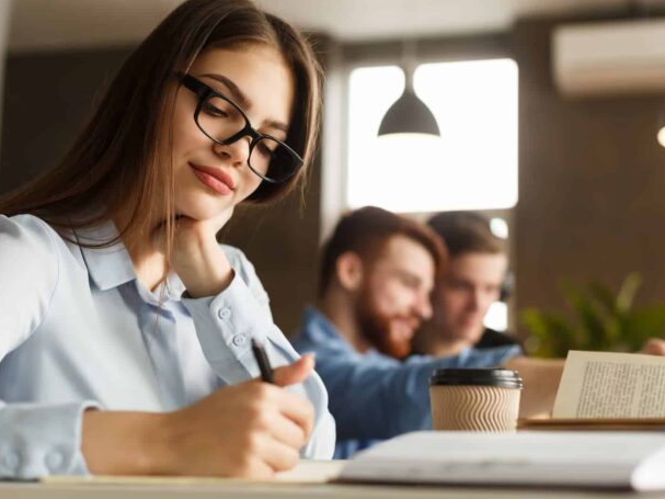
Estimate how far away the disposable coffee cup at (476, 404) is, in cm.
121.0
